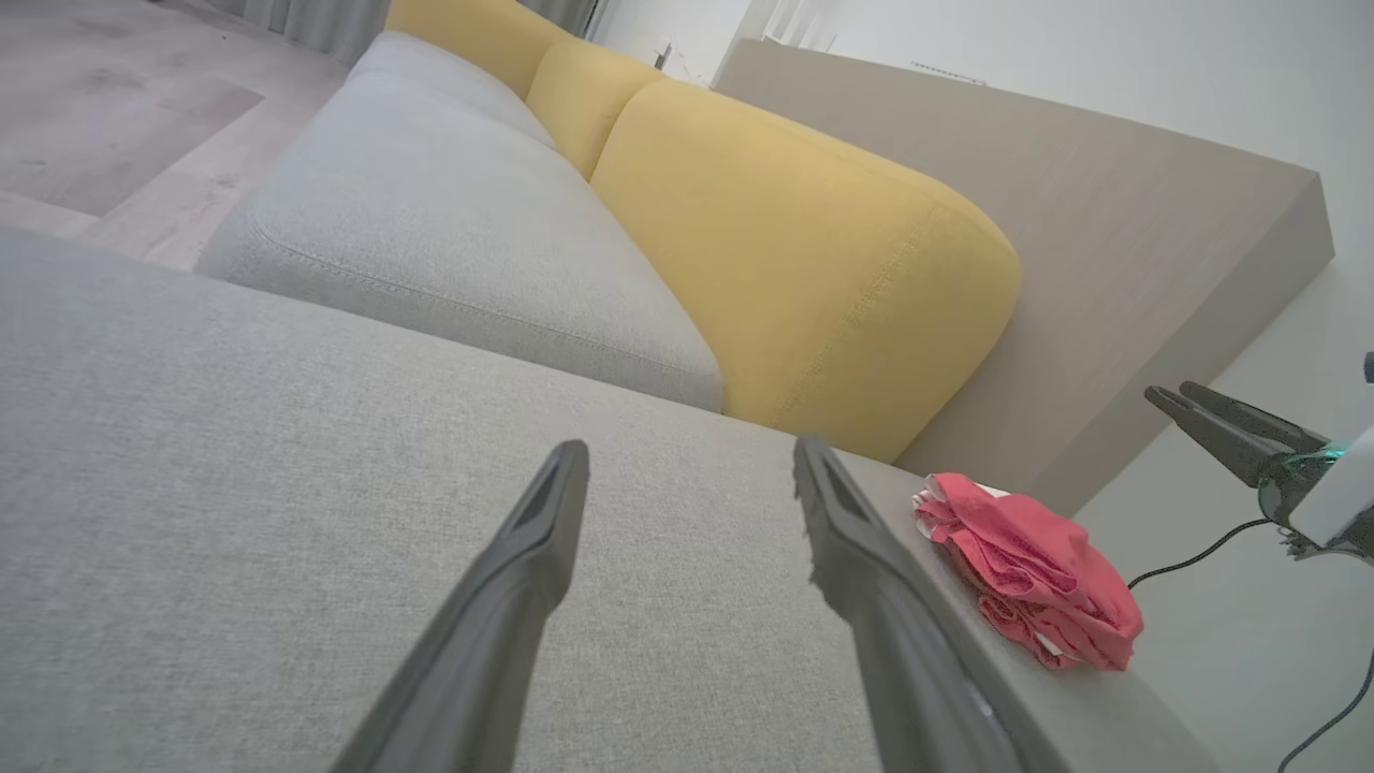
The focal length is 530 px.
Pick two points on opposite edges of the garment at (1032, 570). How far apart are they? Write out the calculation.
Real span: about 18.7 cm
Endpoints: (959, 474), (1108, 669)
Apparent span = sqrt((1108 - 959)^2 + (669 - 474)^2) = 245 px
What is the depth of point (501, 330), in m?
0.526
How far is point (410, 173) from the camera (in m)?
0.634
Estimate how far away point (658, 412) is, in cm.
42.5
